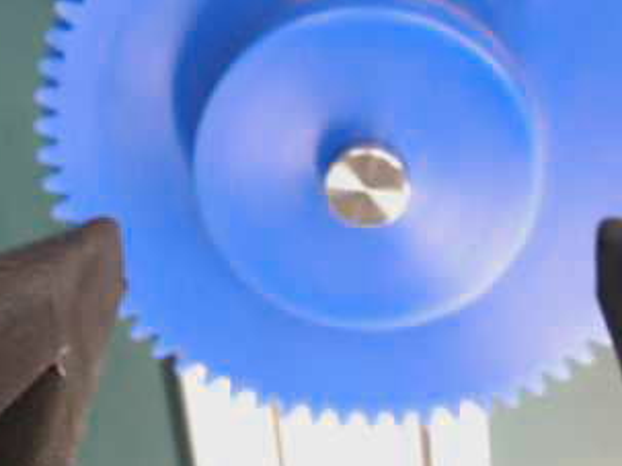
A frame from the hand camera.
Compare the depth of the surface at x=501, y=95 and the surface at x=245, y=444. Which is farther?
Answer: the surface at x=245, y=444
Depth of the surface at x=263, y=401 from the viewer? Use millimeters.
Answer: 216 mm
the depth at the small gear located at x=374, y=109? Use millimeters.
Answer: 184 mm
